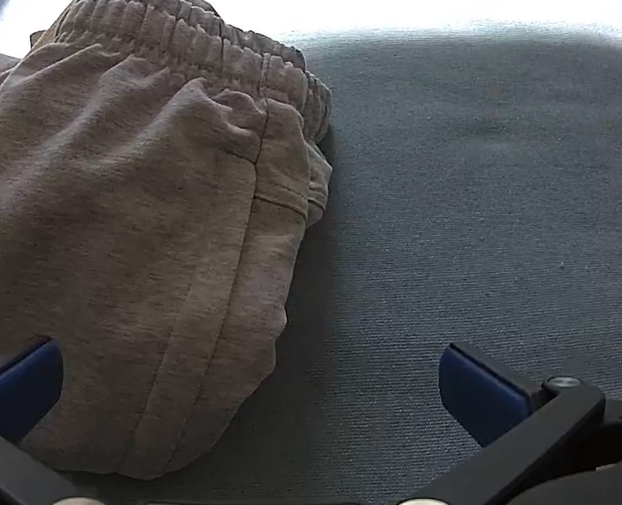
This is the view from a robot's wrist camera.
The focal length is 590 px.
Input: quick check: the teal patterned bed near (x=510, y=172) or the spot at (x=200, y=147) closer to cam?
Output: spot at (x=200, y=147)
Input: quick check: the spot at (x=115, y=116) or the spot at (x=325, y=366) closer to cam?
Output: spot at (x=115, y=116)
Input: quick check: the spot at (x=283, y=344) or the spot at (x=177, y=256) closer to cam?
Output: spot at (x=177, y=256)
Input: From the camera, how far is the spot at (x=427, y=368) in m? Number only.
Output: 0.263
